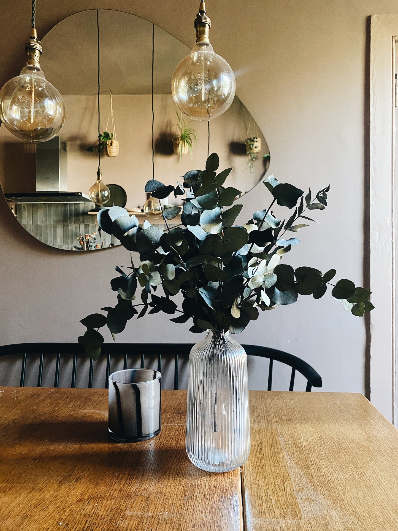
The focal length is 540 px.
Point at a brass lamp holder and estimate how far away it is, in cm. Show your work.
Position in the image: (33, 50)
Endpoints: (33, 27), (33, 65)
Apparent span = 65 − 27 = 38 px
Actual span ≈ 7.5 cm
Distance = focal length × actual span ÷ apparent span = 540 × 7.5 ÷ 38 = 106.6 cm
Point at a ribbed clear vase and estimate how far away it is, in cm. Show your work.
Position in the image: (217, 404)
Endpoints: (217, 330), (218, 471)
Apparent span = √((218 − 217)² + (471 − 330)²) = 141 px
Actual span ≈ 22.8 cm
Distance = focal length × actual span ÷ apparent span = 540 × 22.8 ÷ 141 = 87.3 cm
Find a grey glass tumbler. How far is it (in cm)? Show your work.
Position in the image: (134, 404)
Endpoints: (130, 442), (138, 368)
Apparent span = √((138 − 130)² + (442 − 368)²) = 74 px
Actual span ≈ 13.5 cm
Distance = focal length × actual span ÷ apparent span = 540 × 13.5 ÷ 74 = 98.5 cm
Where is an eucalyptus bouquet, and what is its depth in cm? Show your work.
Position in the image: (214, 259)
Endpoints: (110, 282), (365, 289)
Apparent span = √((365 − 110)² + (289 − 282)²) = 255 px
Actual span ≈ 41.0 cm
Distance = focal length × actual span ÷ apparent span = 540 × 41.0 ÷ 255 = 86.8 cm
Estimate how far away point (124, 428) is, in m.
0.98
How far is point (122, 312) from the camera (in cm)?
86.8
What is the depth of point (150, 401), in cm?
97.9
